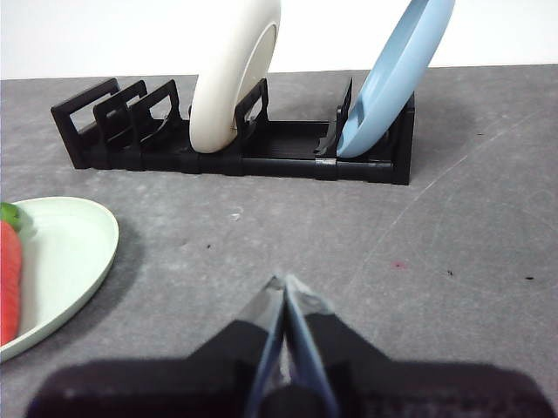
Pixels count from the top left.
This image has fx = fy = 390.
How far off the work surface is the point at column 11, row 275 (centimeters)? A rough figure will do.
2 centimeters
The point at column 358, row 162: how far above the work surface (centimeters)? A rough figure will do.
2 centimeters
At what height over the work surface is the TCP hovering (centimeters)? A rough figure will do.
12 centimeters
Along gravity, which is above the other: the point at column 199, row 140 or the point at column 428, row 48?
the point at column 428, row 48
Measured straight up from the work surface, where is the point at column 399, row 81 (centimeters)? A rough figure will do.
11 centimeters
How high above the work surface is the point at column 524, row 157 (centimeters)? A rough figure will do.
0 centimeters
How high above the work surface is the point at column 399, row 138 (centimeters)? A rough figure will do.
5 centimeters
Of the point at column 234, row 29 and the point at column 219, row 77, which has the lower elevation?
the point at column 219, row 77
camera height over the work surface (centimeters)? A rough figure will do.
22 centimeters
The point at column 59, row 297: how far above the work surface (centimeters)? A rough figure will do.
0 centimeters
